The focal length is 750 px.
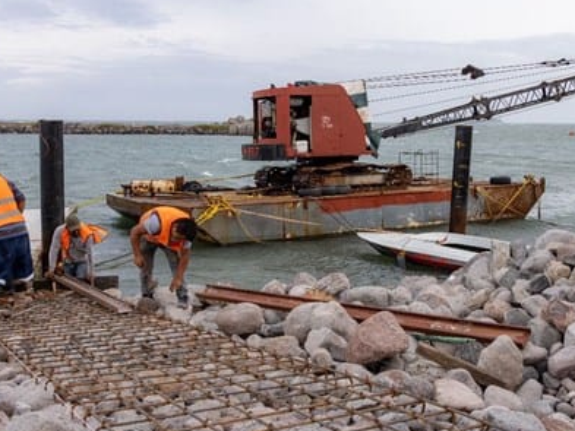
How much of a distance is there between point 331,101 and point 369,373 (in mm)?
13060

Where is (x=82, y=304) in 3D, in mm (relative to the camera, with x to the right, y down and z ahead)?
(-2162, 941, 7965)

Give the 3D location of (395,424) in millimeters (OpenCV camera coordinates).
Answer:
(650, 1254, 4536)

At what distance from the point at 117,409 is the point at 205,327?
2691mm

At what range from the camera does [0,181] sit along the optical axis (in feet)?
24.9

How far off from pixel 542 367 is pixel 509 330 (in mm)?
433

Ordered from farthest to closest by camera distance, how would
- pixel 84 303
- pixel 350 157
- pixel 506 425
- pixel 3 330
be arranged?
pixel 350 157, pixel 84 303, pixel 3 330, pixel 506 425

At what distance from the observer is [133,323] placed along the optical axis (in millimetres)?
7079

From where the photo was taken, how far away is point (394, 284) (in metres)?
14.1

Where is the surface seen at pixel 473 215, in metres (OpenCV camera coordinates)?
(5.36, 0.00, 21.57)

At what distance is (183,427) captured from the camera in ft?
14.5

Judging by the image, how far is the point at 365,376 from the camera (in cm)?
569

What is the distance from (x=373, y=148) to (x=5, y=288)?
13.1 m

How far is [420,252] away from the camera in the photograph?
48.2 ft

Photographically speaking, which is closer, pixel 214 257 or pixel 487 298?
pixel 487 298

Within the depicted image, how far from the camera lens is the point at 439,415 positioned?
4725mm

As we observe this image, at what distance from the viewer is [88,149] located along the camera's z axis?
244ft

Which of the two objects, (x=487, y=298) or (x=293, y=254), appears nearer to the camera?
(x=487, y=298)

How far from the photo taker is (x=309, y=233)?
59.1ft

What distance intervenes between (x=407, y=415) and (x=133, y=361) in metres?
2.15

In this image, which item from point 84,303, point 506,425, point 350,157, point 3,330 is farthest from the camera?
point 350,157

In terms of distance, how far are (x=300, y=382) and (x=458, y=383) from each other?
1119 millimetres
